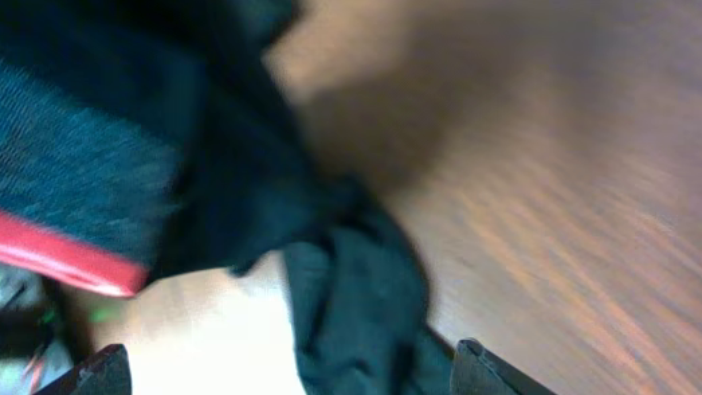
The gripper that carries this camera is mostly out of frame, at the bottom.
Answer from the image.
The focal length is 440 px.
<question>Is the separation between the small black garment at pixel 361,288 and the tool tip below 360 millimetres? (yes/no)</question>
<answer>Yes</answer>
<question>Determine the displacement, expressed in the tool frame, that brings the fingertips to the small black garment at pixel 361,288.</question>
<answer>Right: 59 millimetres, down: 129 millimetres, forward: 230 millimetres</answer>
